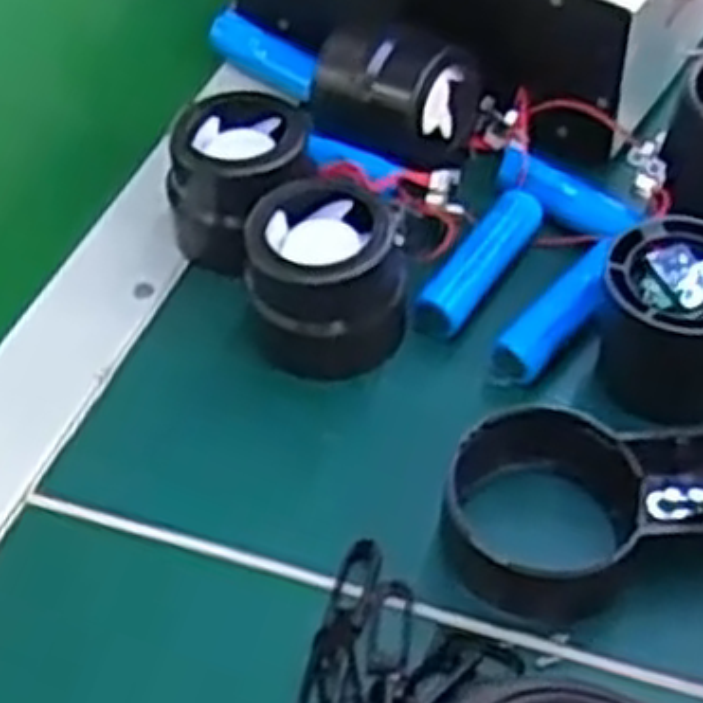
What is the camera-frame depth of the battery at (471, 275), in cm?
48.3
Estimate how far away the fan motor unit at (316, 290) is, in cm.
45.3
